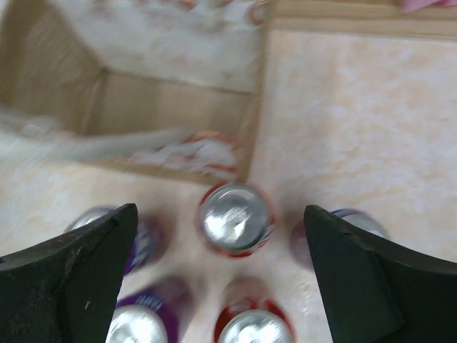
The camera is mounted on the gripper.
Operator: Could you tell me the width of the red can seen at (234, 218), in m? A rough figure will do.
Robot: approximately 0.06 m
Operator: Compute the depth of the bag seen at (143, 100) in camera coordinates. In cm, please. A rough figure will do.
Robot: approximately 36 cm
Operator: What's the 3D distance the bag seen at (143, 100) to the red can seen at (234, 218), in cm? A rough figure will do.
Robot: approximately 23 cm
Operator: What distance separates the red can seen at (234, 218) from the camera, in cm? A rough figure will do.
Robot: approximately 22 cm
